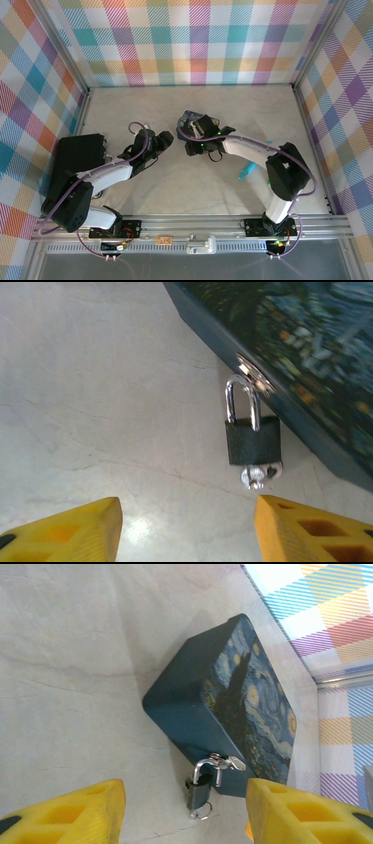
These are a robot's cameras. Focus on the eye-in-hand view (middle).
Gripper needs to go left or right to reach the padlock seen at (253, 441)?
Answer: right
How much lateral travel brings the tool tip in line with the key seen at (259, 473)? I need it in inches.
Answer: right by 1.9 in
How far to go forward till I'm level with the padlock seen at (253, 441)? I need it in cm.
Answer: about 4.6 cm
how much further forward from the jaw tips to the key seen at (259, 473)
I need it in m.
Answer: about 0.054 m
